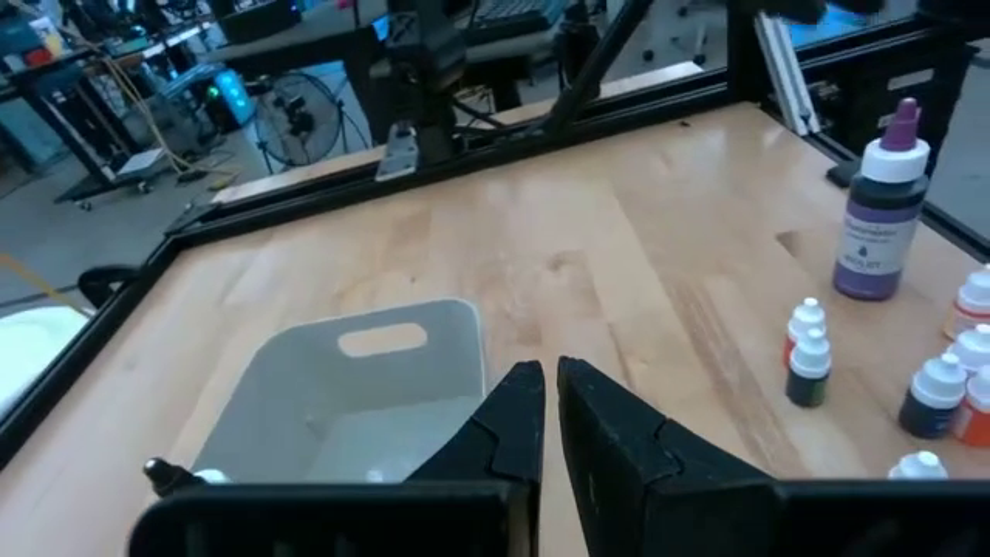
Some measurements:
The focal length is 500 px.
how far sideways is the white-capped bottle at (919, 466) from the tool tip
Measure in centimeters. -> Right: 15.1 cm.
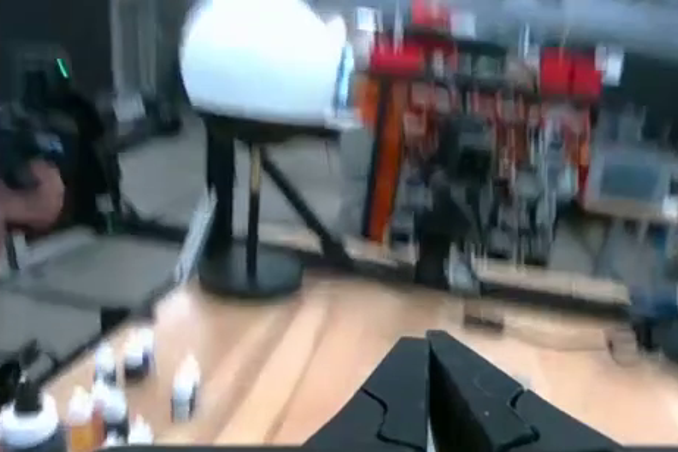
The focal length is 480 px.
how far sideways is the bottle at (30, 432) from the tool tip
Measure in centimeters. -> Left: 22.4 cm.
